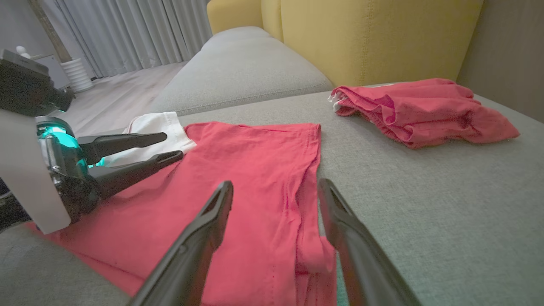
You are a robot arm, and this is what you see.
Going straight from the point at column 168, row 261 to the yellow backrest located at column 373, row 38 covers 0.58 m.
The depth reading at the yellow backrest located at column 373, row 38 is 0.47 m.
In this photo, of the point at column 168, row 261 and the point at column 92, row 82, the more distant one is the point at column 92, row 82.
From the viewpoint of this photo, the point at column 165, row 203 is 0.19 m away.
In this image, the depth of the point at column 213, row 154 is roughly 0.23 m.
